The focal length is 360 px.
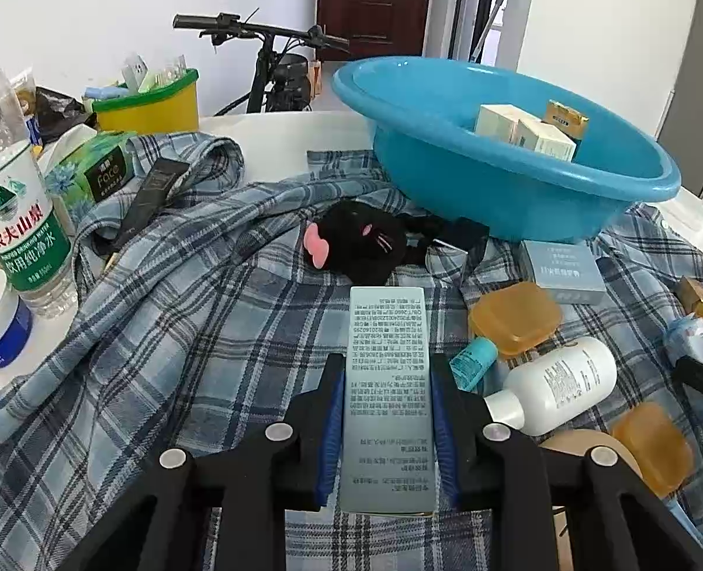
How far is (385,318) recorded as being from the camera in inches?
4.75

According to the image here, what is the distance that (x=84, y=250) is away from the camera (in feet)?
0.688

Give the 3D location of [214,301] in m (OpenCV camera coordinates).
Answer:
(-0.081, 0.010, 0.201)

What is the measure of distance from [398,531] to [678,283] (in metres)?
0.325

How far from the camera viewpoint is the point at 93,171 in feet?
0.910

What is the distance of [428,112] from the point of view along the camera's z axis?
0.394m

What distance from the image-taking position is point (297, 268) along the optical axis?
0.240m

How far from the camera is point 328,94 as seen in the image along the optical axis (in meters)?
2.730

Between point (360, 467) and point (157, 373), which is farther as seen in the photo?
point (157, 373)

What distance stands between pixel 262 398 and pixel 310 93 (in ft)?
9.093

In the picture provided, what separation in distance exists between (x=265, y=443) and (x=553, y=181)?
18.6 cm

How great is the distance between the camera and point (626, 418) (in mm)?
149

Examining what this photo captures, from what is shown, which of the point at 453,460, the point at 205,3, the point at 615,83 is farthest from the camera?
the point at 615,83

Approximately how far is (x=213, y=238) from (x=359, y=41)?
4127 mm

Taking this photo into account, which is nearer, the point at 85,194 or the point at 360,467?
the point at 360,467

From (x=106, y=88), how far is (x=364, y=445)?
1.598 ft

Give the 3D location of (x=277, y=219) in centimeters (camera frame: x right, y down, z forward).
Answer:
(-5.3, -4.6, 24.9)

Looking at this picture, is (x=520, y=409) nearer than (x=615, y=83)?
Yes

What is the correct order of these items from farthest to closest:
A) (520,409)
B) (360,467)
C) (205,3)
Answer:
(205,3)
(520,409)
(360,467)

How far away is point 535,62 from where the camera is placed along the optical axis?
118.0 cm

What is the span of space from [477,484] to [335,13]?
4262 mm

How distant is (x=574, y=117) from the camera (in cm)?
30.2

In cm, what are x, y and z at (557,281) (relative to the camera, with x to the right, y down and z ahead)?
(14.3, -0.2, 22.0)
